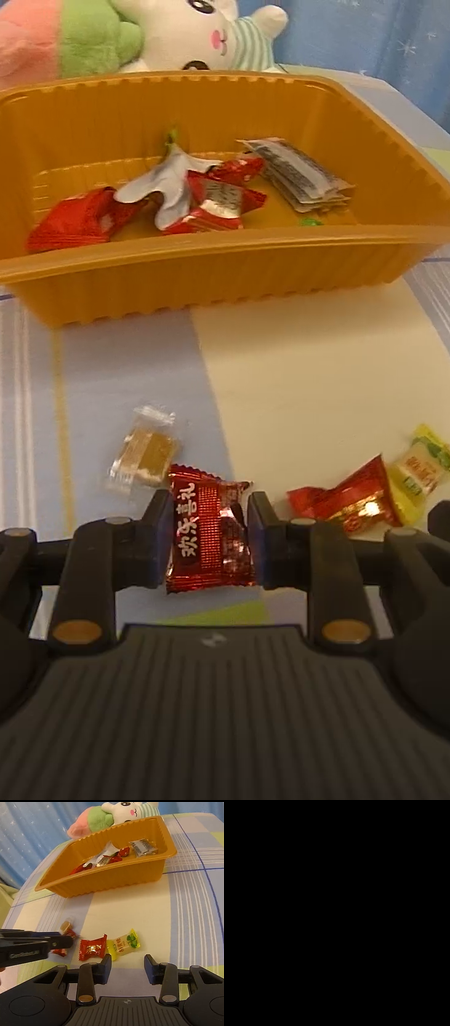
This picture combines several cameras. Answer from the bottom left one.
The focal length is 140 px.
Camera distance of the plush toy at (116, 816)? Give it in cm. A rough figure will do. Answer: 38 centimeters
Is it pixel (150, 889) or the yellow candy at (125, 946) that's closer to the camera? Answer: the yellow candy at (125, 946)
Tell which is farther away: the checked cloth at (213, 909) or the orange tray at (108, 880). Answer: the orange tray
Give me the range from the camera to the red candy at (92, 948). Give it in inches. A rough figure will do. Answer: 8 inches
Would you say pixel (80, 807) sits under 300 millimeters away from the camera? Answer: no
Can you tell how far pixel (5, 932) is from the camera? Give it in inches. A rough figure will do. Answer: 7 inches
